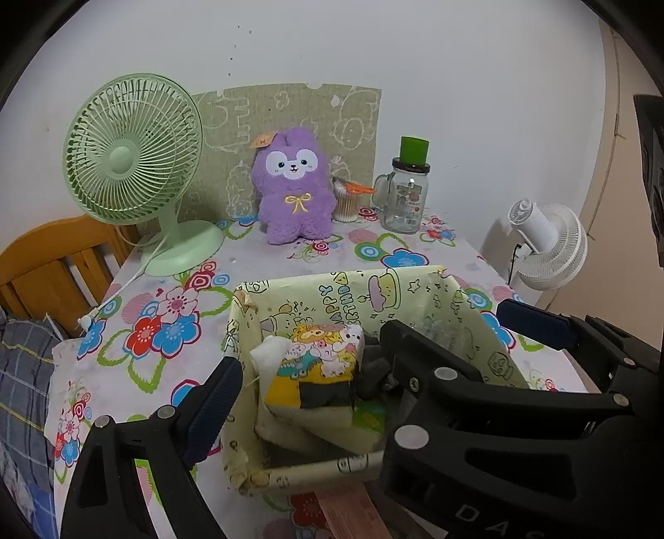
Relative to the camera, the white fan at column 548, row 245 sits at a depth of 53.2 centimeters.
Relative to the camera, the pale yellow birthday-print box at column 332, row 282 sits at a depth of 21.5 centimeters.
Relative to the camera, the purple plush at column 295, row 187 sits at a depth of 39.6 centimeters.
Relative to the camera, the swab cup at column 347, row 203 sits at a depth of 48.1 centimeters.
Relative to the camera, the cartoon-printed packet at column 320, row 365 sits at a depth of 15.2 centimeters.
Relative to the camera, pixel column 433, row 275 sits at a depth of 23.5 centimeters.
